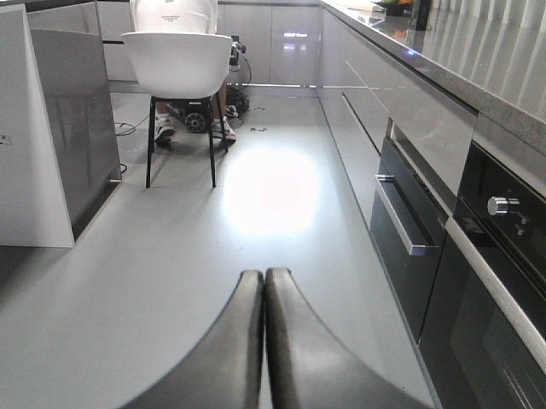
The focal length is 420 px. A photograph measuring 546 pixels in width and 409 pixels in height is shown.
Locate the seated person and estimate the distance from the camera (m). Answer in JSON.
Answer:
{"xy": [175, 13], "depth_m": 2.082}

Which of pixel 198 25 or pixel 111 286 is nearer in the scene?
pixel 111 286

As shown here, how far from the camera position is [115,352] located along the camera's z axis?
125.6 cm

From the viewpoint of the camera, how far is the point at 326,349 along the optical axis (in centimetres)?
7.6

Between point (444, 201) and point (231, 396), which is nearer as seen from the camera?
point (231, 396)

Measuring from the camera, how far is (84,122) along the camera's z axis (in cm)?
181.7

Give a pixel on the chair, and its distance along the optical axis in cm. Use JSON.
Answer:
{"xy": [177, 64], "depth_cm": 201.0}

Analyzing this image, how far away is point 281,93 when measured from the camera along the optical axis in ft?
12.98

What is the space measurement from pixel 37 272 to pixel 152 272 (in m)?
0.42

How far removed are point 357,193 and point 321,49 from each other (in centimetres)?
198.1

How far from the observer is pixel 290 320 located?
0.09 metres

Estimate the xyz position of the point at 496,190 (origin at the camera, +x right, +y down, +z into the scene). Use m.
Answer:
(0.407, 0.007, 0.739)

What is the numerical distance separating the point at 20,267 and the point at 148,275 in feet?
1.60

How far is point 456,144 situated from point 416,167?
0.894ft

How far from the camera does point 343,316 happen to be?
4.614 ft

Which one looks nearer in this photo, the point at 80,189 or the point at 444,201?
the point at 444,201

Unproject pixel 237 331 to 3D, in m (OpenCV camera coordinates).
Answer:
(-0.005, 0.028, 0.083)

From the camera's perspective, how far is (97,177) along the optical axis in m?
1.98

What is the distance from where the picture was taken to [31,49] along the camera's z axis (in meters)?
1.39
